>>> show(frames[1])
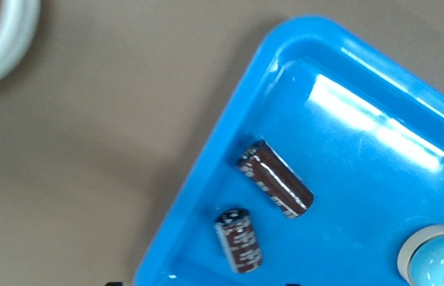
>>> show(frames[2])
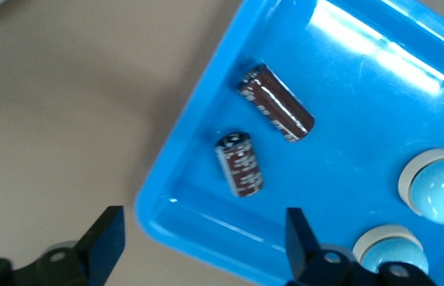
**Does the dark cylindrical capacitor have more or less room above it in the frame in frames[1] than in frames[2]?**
More.

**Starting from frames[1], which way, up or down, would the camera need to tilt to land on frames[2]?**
Down.

